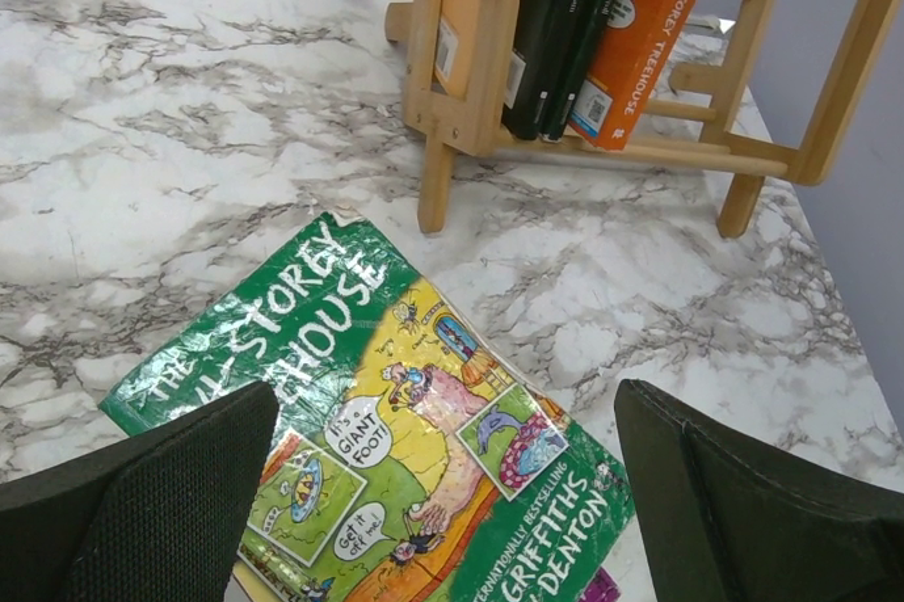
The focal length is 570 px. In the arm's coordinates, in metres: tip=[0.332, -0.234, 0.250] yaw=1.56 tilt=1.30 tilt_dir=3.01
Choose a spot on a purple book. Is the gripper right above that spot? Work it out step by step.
Purple book: pixel (600, 596)
Going straight down, the gripper lands at: (352, 453)
Error right in the image ≈ 0.126 m
Error up in the image ≈ -0.057 m
Image right, in the arm's axes = (cos(yaw), sin(yaw)) = (cos(1.56), sin(1.56)) = (0.011, 1.000)
Image up, in the arm's axes = (-sin(yaw), cos(yaw)) = (-1.000, 0.011)
Move = error right · image right + error up · image up = 0.126 · (0.011, 1.000) + (-0.057) · (-1.000, 0.011) = (0.058, 0.125) m
Goal = tip + move = (0.332, -0.234) + (0.058, 0.125) = (0.390, -0.109) m
Length of the move = √(0.058² + 0.125²) = 0.138 m
Lined up (within 0.02 m)? 0.138 ≥ 0.02, so no
